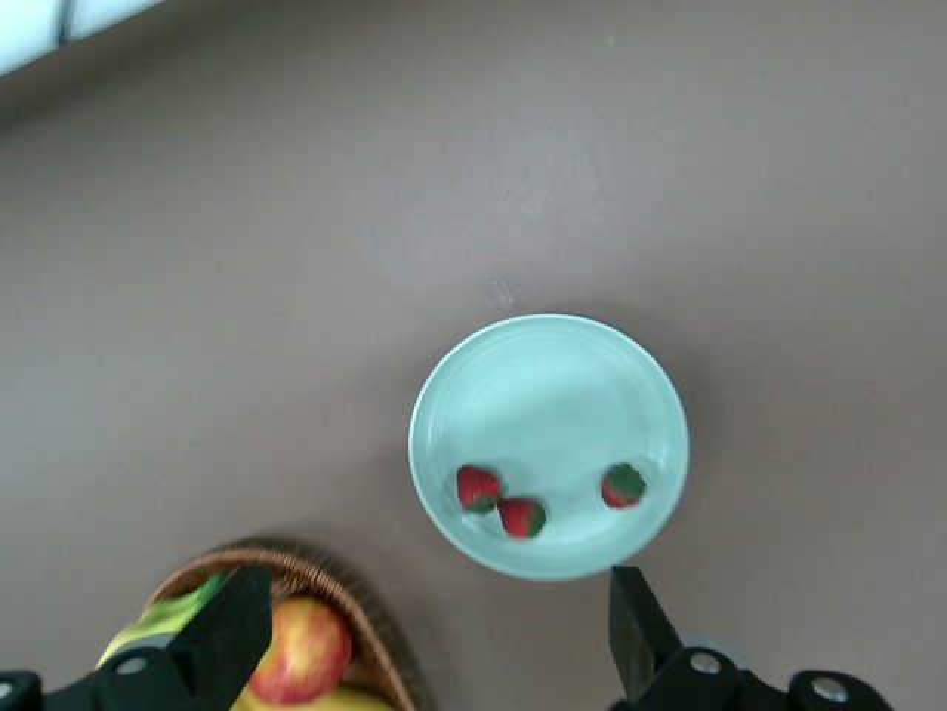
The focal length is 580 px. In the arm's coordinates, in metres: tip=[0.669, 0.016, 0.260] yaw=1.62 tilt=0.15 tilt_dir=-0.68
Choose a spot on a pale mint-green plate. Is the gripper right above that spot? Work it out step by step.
Pale mint-green plate: pixel (548, 399)
Spot straight below the gripper: (499, 376)
Error right in the image ≈ 0.035 m
Error up in the image ≈ -0.018 m
Image right, in the arm's axes = (cos(yaw), sin(yaw)) = (cos(1.62), sin(1.62)) = (-0.049, 0.999)
Image up, in the arm's axes = (-sin(yaw), cos(yaw)) = (-0.999, -0.049)
Move = error right × image right + error up × image up = 0.035 × (-0.049, 0.999) + (-0.018) × (-0.999, -0.049) = (0.016, 0.036) m
Goal = tip + move = (0.669, 0.016) + (0.016, 0.036) = (0.685, 0.052) m
Length of the move = √(0.016² + 0.036²) = 0.039 m
Lined up (within 0.02 m)? 0.039 ≥ 0.02, so no
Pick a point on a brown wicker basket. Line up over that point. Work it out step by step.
Brown wicker basket: pixel (382, 670)
Spot straight below the gripper: (499, 376)
Error right in the image ≈ -0.095 m
Error up in the image ≈ -0.237 m
Image right, in the arm's axes = (cos(yaw), sin(yaw)) = (cos(1.62), sin(1.62)) = (-0.049, 0.999)
Image up, in the arm's axes = (-sin(yaw), cos(yaw)) = (-0.999, -0.049)
Move = error right × image right + error up × image up = -0.095 × (-0.049, 0.999) + (-0.237) × (-0.999, -0.049) = (0.241, -0.083) m
Goal = tip + move = (0.669, 0.016) + (0.241, -0.083) = (0.910, -0.067) m
Length of the move = √(0.241² + (-0.083)²) = 0.255 m
Lined up before the move (within 0.02 m)? 0.255 ≥ 0.02, so no
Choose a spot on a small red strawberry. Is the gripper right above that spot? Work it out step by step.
Small red strawberry: pixel (623, 485)
Spot straight below the gripper: (499, 376)
Error right in the image ≈ 0.088 m
Error up in the image ≈ -0.074 m
Image right, in the arm's axes = (cos(yaw), sin(yaw)) = (cos(1.62), sin(1.62)) = (-0.049, 0.999)
Image up, in the arm's axes = (-sin(yaw), cos(yaw)) = (-0.999, -0.049)
Move = error right × image right + error up × image up = 0.088 × (-0.049, 0.999) + (-0.074) × (-0.999, -0.049) = (0.070, 0.092) m
Goal = tip + move = (0.669, 0.016) + (0.070, 0.092) = (0.739, 0.108) m
Length of the move = √(0.070² + 0.092²) = 0.116 m
Lined up (within 0.02 m)? 0.116 ≥ 0.02, so no
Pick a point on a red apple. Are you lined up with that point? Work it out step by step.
Red apple: pixel (304, 665)
Spot straight below the gripper: (499, 376)
Error right in the image ≈ -0.136 m
Error up in the image ≈ -0.195 m
Image right, in the arm's axes = (cos(yaw), sin(yaw)) = (cos(1.62), sin(1.62)) = (-0.049, 0.999)
Image up, in the arm's axes = (-sin(yaw), cos(yaw)) = (-0.999, -0.049)
Move = error right × image right + error up × image up = -0.136 × (-0.049, 0.999) + (-0.195) × (-0.999, -0.049) = (0.201, -0.126) m
Goal = tip + move = (0.669, 0.016) + (0.201, -0.126) = (0.870, -0.110) m
Length of the move = √(0.201² + (-0.126)²) = 0.237 m
Lined up (within 0.02 m)? 0.237 ≥ 0.02, so no
